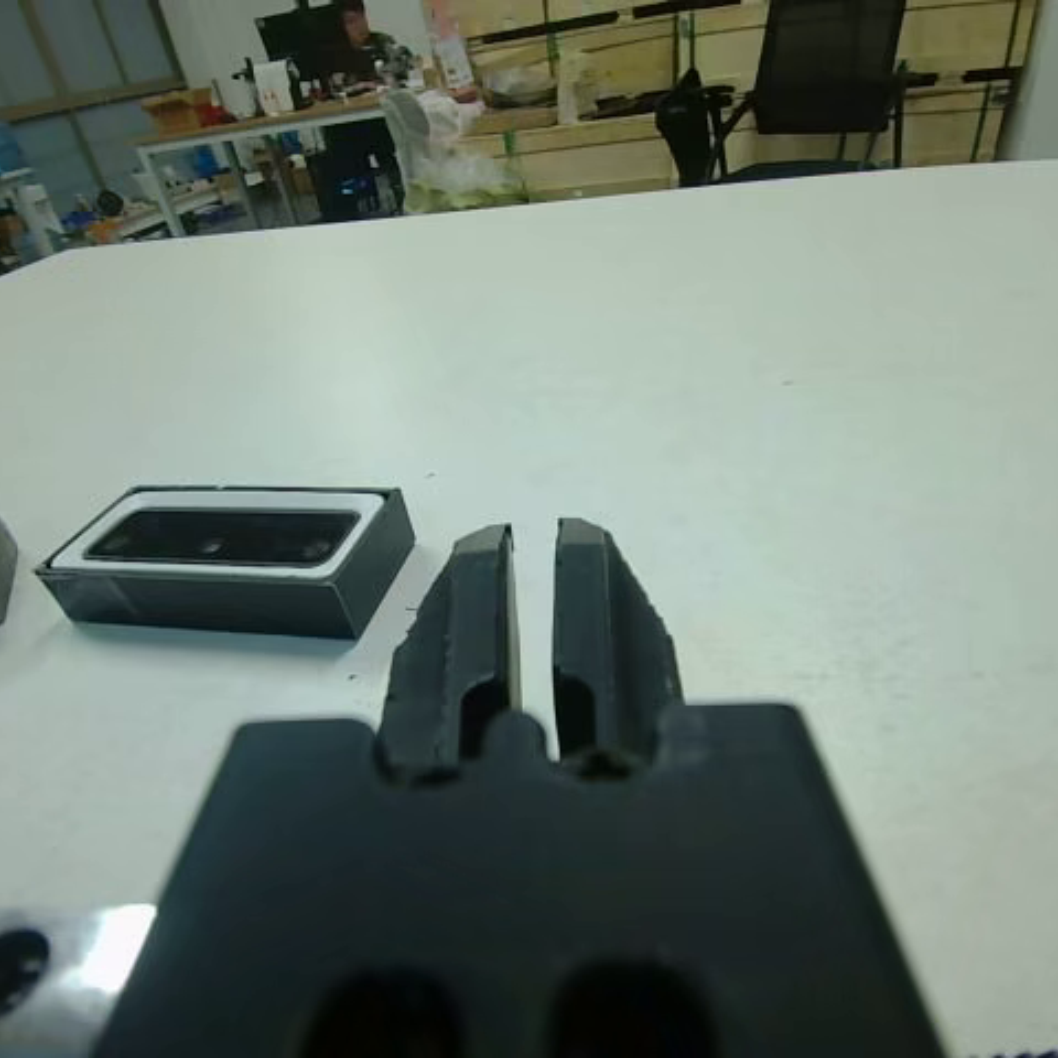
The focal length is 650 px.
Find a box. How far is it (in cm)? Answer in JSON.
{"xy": [162, 560], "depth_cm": 19.0}
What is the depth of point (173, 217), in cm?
338.9
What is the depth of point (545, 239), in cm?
51.1
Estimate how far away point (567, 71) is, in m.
2.358
